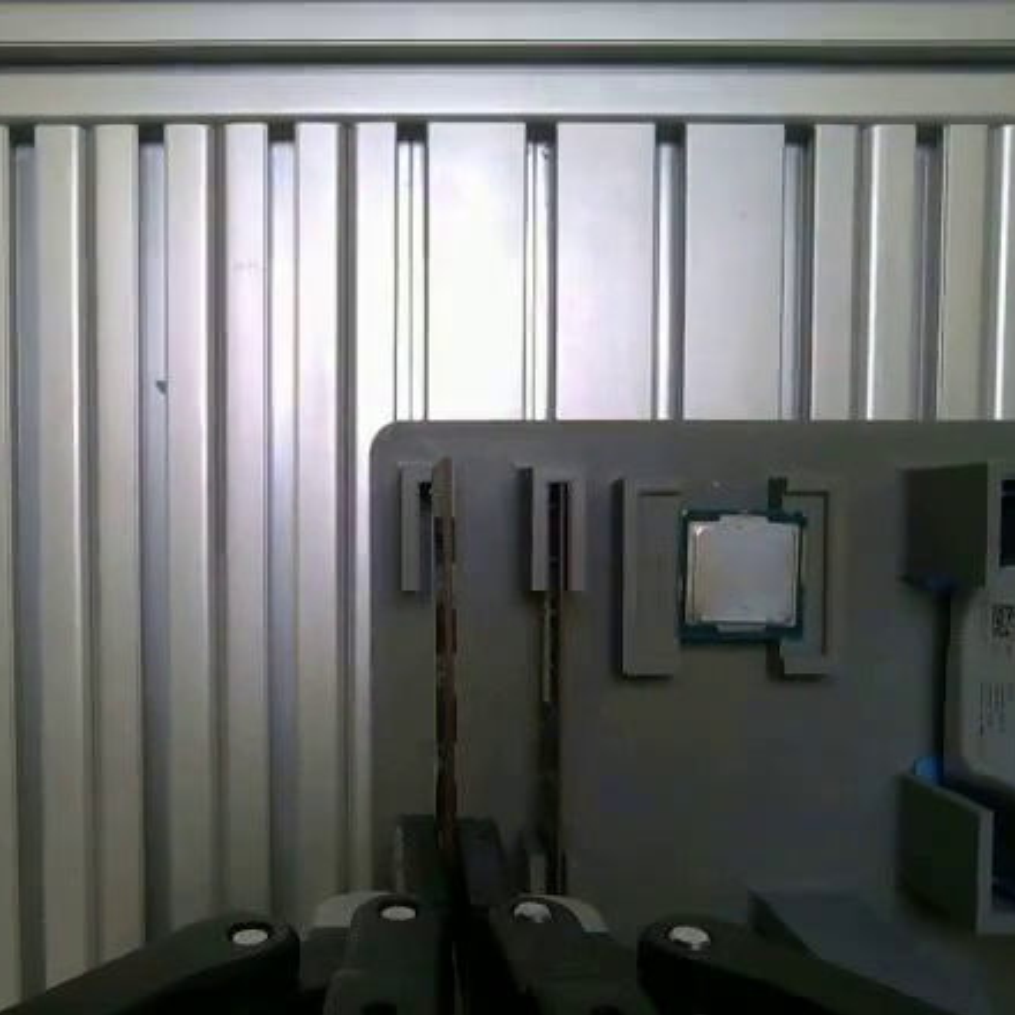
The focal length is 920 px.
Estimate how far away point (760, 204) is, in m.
0.274
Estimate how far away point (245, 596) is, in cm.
28.0
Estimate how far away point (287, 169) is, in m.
0.278
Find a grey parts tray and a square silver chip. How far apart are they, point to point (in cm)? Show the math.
Grey parts tray: pixel (730, 767), depth ≈ 27.5 cm
Square silver chip: pixel (739, 575), depth ≈ 26.1 cm
Gap in the image plane ≈ 5.8 cm
Depth gap = 27.5 - 26.1 = 1.4 cm
Distance = √(gap in the image plane² + depth gap²) = √(5.8² + 1.4²) = 6.0 cm
